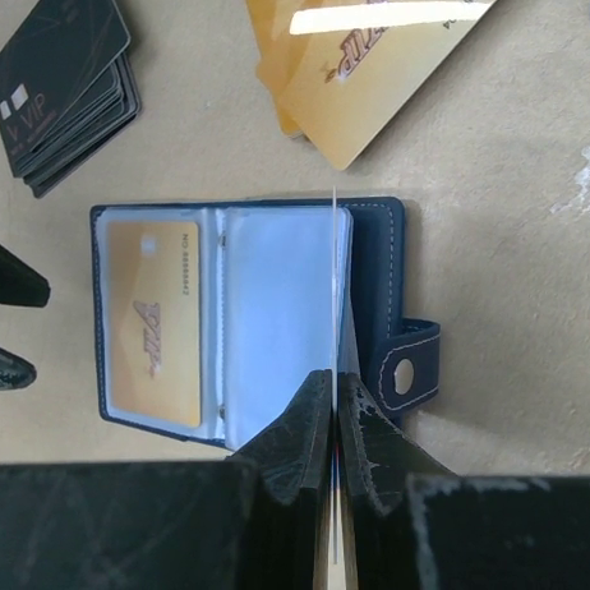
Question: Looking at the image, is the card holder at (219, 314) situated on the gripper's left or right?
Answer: Left

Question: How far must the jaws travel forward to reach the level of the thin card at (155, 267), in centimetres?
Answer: 8 centimetres

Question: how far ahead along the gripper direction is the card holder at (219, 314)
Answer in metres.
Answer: 0.06 metres

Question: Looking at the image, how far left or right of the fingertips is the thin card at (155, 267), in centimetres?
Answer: 8 centimetres left

